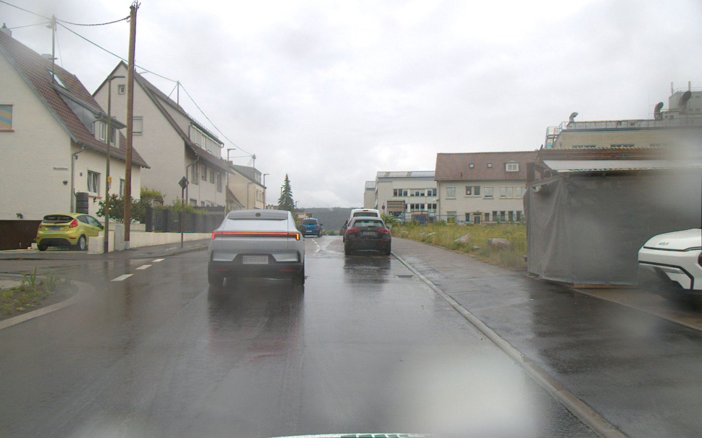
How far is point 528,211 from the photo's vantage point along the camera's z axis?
1374 centimetres

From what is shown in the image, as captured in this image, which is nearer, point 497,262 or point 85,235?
point 497,262

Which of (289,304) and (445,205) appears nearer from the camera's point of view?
(289,304)

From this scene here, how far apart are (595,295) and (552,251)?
1.84 m

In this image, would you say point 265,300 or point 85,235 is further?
point 85,235

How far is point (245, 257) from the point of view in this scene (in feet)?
36.7

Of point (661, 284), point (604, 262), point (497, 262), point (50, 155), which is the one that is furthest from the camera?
point (50, 155)

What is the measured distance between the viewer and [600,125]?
77.7 metres

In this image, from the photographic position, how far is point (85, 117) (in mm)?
30630

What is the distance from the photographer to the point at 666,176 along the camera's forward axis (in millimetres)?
10634

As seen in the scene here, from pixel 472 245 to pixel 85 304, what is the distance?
585 inches

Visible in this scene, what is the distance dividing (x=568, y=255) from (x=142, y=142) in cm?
4053

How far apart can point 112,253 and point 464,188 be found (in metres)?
61.4

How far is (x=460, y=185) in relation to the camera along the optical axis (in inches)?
3085

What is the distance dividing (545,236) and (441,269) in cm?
372

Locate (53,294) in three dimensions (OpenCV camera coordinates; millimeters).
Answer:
(-5408, 1343, 10543)

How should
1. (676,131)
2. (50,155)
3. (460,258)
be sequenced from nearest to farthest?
(460,258)
(50,155)
(676,131)

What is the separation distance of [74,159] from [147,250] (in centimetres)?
774

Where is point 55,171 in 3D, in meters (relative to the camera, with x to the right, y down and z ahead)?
(-14.07, -1.96, 27.52)

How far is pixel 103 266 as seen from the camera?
2161 cm

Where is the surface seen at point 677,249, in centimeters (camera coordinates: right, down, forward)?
(436, 45, 804)

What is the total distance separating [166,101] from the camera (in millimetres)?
47424

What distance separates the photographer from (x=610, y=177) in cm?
1078
